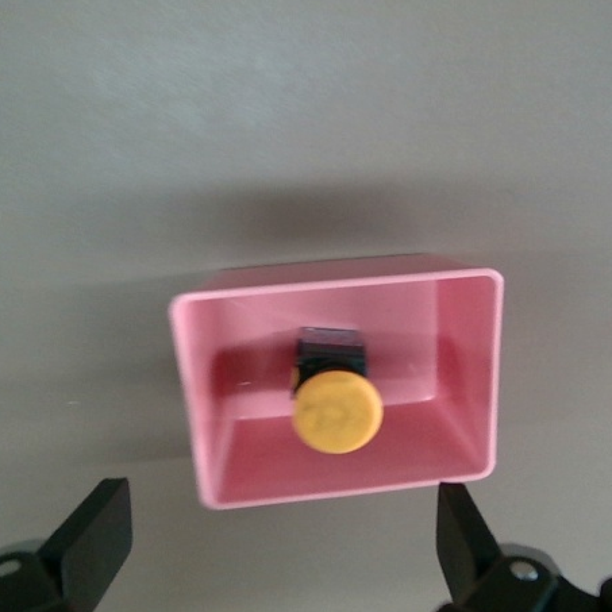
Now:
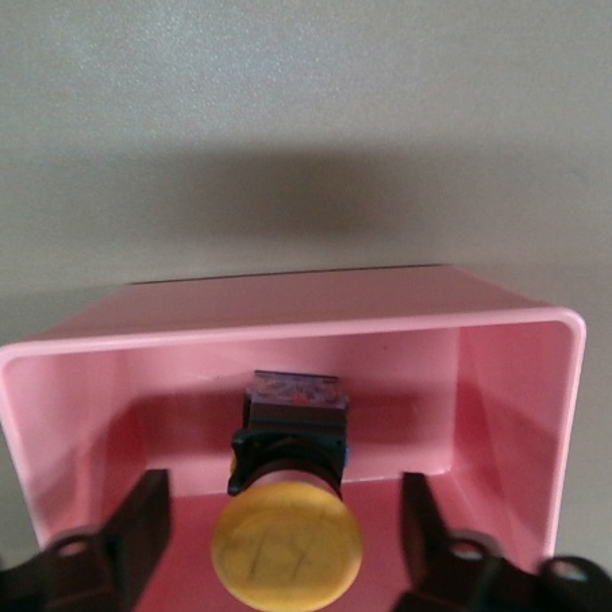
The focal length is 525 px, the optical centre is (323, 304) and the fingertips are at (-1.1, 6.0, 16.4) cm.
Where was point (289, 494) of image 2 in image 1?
[338, 377]
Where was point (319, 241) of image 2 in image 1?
[344, 239]
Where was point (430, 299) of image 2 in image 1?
[414, 269]
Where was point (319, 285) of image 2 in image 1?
[347, 265]
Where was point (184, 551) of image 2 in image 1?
[260, 448]
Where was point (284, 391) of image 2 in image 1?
[323, 337]
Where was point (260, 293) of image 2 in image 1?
[312, 270]
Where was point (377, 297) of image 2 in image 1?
[384, 270]
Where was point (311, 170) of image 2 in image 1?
[338, 194]
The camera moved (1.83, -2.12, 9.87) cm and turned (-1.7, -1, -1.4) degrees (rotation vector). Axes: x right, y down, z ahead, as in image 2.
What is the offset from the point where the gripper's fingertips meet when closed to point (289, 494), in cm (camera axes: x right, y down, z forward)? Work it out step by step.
Match in image 1: (338, 377)
Lens distortion: small
Without the rotation = (338, 377) rotated by (1.7, 1, 1.4) degrees = (346, 362)
Shift in y = 362 - 494 = -132 px
Pixels from centre = 362 - 304 = 58 px
Depth = (focal length · move down - pixels from centre · move ahead) / shift = (525 · (-2.12) - 58 · 9.87) / (-132) = (-1113 - 572.46) / (-132) = -1685.46 / (-132) = 12.8 cm
Right of the camera = (x - centre x) · depth / focal length = (289 - 323) · 12.8 / 525 = -0.8 cm
Down from the camera = (y - centre y) · depth / focal length = (494 - 304) · 12.8 / 525 = 4.6 cm
Offset = (right, down, depth) - fingertips = (-0.8, 4.6, 12.8) - (-1.1, 6.0, 16.4) = (0.3, -1.4, -3.6) cm
If I closed now, would that point be between the fingertips? maybe
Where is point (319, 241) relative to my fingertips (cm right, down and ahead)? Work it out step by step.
Match in image 1: (344, 239)
Lens distortion: small
Without the rotation = (344, 239) rotated by (1.7, 1, 1.4) degrees = (355, 224)
Shift in x = 355 - 319 = 36 px
Pixels from centre = 355 - 323 = 32 px
Depth = (focal length · move right - pixels from centre · move ahead) / shift = (525 · 1.83 - 32 · 9.87) / 36 = (960.75 - 315.84) / 36 = 644.91 / 36 = 17.9 cm
Right of the camera = (x - centre x) · depth / focal length = (319 - 323) · 17.9 / 525 = -0.1 cm
Down from the camera = (y - centre y) · depth / focal length = (241 - 304) · 17.9 / 525 = -2.1 cm
Offset = (right, down, depth) - fingertips = (-0.1, -2.1, 17.9) - (-1.1, 6.0, 16.4) = (1.0, -8.1, 1.5) cm
If I closed now, would that point be between the fingertips? no
